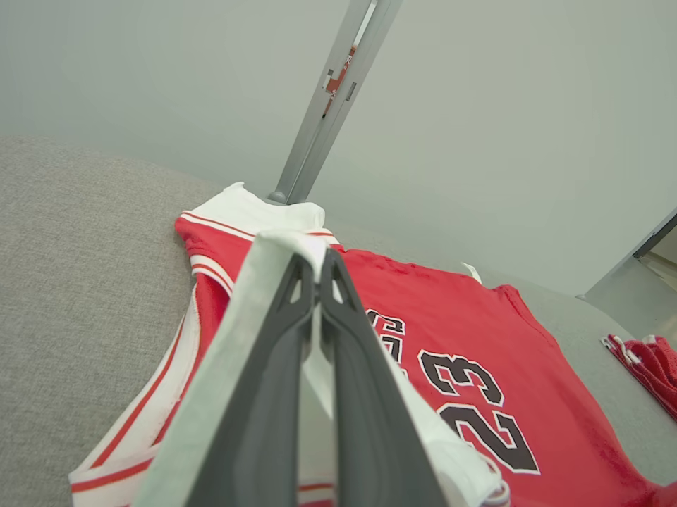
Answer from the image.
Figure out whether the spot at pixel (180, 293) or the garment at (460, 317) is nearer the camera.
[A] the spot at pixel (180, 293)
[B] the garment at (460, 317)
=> A
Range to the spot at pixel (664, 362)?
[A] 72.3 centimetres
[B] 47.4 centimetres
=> B
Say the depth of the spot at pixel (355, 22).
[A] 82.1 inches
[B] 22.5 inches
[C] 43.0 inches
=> B
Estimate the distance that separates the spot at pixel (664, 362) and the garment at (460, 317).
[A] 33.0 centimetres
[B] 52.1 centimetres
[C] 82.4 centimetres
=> A
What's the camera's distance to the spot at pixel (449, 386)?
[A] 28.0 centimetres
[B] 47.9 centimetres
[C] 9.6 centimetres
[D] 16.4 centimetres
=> A
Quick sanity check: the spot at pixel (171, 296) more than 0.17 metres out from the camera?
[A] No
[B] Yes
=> B
